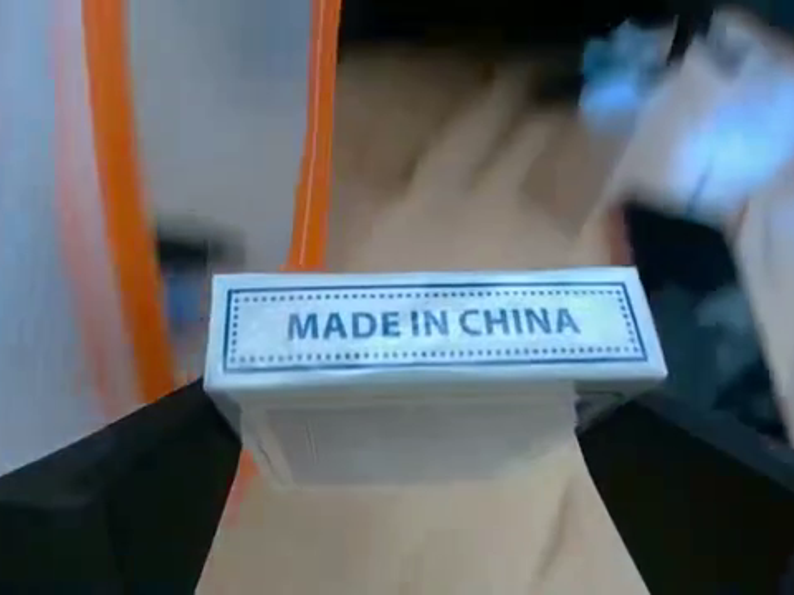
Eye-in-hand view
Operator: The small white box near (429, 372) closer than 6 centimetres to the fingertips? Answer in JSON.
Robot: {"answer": true}
